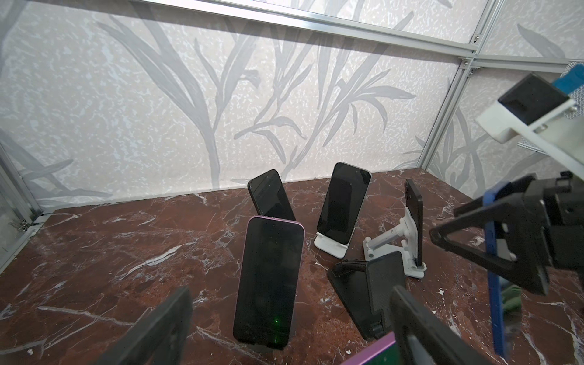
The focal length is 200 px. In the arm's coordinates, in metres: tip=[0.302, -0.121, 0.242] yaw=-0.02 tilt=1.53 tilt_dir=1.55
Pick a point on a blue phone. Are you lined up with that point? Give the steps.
Blue phone: at (493, 284)
Going straight down, the gripper lands: below the picture
Offset right in the picture ≈ 0.191 m
Offset up in the picture ≈ 0.062 m
Picture right, in the arm's axes = (cos(yaw), sin(yaw)) = (cos(-0.02), sin(-0.02)) = (1.000, -0.020)
Picture up, in the arm's axes = (-sin(yaw), cos(yaw)) = (0.020, 1.000)
Move = offset right × picture right + offset up × picture up = 0.191 × (1.000, -0.020) + 0.062 × (0.020, 1.000) = (0.192, 0.058) m
New position = tip + move = (0.302, -0.121) + (0.192, 0.058) = (0.494, -0.063) m
Length of the move = √(0.192² + 0.058²) = 0.201 m
Lined up (within 0.02 m)? 0.201 ≥ 0.02, so no
